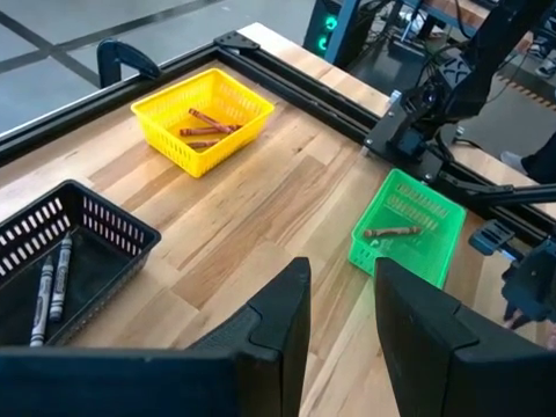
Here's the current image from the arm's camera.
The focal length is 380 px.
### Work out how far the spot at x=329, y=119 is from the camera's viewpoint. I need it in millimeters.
622 mm

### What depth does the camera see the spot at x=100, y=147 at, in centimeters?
48.6 cm

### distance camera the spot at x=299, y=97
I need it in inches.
24.9 in

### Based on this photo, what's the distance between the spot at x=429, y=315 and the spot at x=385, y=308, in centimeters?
2.2 cm

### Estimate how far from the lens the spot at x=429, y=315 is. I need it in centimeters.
6.7 cm

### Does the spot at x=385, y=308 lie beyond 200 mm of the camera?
No

